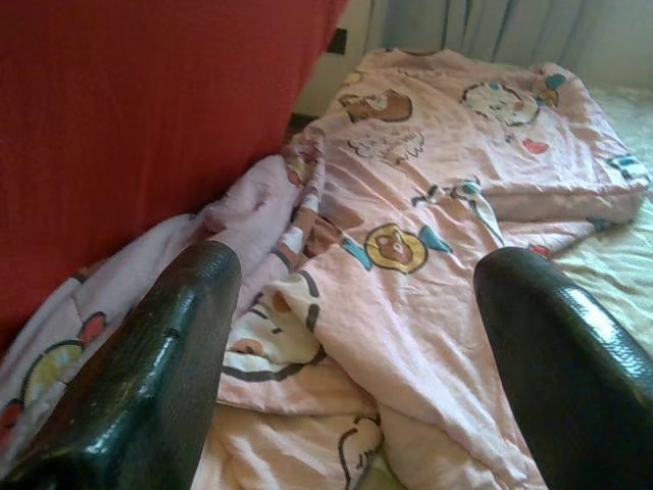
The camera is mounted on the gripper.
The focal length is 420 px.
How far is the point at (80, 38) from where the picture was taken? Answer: 0.231m
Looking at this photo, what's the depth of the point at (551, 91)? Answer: 1.001m
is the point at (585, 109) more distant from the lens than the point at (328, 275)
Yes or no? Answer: yes
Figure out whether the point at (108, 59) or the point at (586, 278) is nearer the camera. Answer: the point at (108, 59)
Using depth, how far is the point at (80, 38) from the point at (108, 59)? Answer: 0.027m
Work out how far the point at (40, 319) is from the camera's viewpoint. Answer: 0.340m
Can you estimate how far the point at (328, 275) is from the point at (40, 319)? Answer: 0.251m
